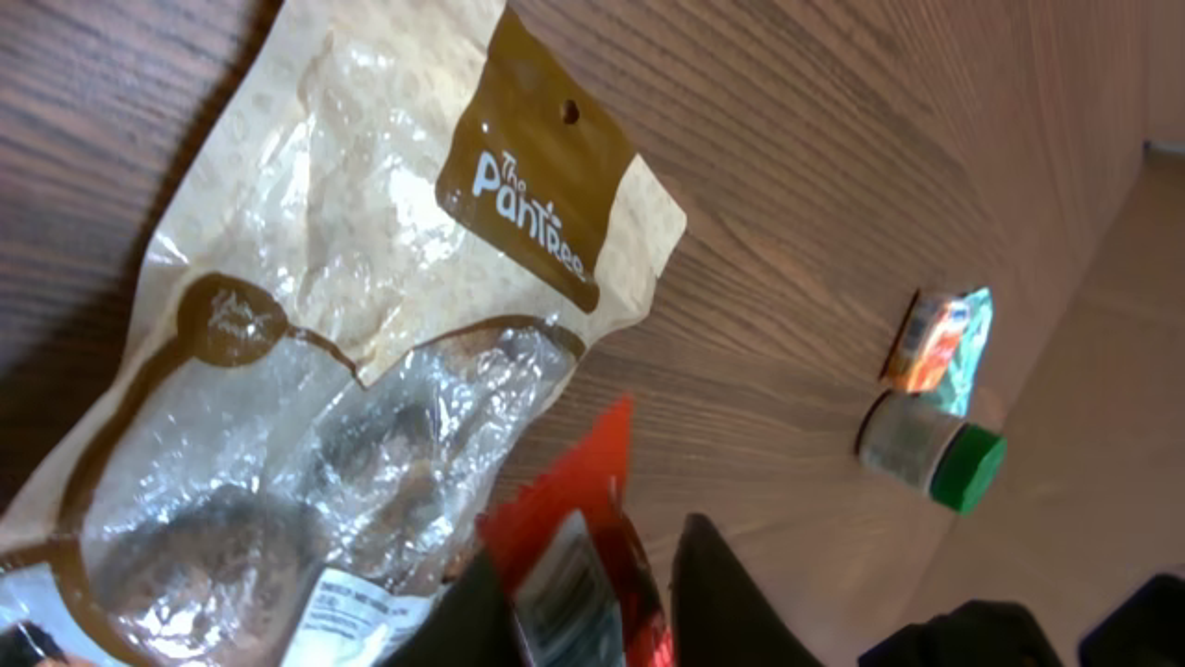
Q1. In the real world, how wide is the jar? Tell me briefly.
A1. Just about 59 mm.

